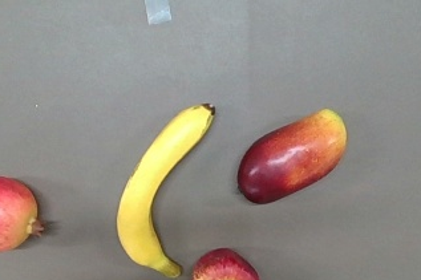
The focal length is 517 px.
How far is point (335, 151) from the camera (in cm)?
49.8
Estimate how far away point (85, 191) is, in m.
0.565
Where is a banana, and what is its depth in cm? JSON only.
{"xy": [148, 195], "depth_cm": 52.8}
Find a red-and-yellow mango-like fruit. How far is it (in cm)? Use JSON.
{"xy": [294, 155], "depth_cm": 49.3}
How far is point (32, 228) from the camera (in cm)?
53.3
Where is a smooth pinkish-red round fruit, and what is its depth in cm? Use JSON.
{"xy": [0, 213], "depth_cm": 50.5}
